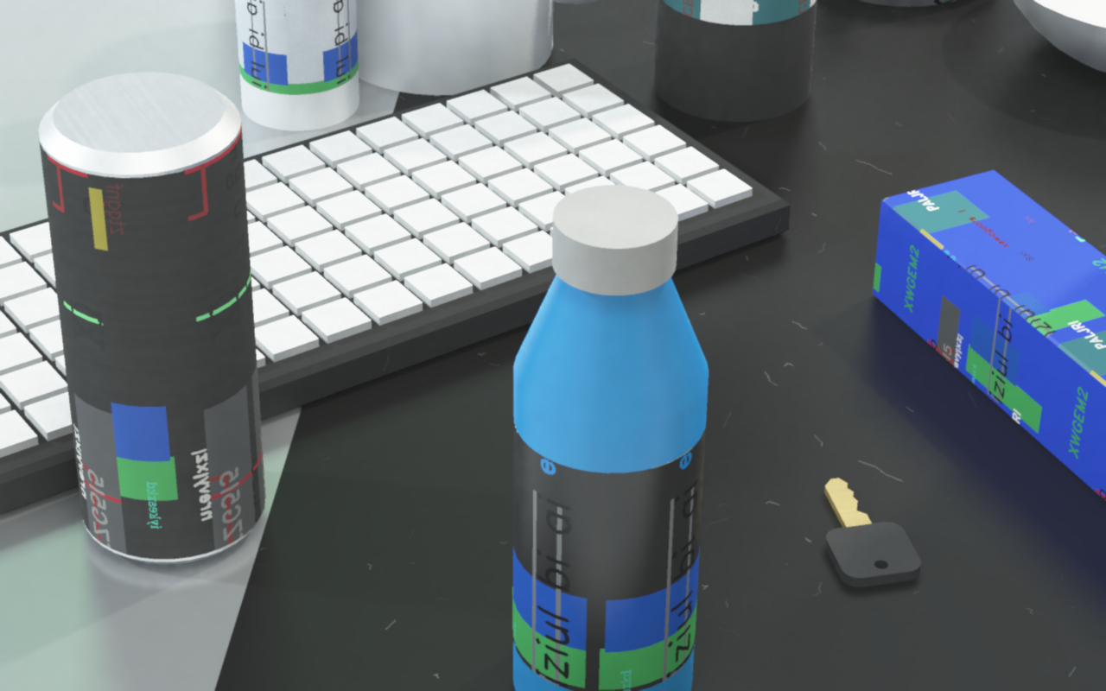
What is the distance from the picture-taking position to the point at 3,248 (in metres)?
0.838

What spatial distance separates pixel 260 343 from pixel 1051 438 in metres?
0.245

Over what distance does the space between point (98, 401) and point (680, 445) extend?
0.562 feet

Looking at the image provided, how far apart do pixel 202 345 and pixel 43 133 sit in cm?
7.0

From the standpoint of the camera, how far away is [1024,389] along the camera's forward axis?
30.76 inches

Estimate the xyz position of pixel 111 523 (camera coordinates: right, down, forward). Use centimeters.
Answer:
(-12.5, 5.0, 72.0)

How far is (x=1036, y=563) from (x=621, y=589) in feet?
0.497

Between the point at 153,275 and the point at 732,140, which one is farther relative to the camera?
the point at 732,140

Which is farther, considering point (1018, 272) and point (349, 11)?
point (349, 11)

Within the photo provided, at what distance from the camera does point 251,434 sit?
720 mm

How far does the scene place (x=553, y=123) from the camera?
35.99 inches

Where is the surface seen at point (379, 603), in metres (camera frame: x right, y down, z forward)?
(-0.048, 0.072, 0.714)

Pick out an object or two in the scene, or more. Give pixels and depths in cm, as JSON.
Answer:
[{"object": "key", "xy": [867, 544], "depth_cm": 73.3}]

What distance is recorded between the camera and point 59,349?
789mm

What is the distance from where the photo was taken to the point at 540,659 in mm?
663

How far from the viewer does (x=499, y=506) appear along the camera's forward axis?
0.752 meters

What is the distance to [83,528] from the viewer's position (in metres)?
0.742

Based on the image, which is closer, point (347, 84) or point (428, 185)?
point (428, 185)
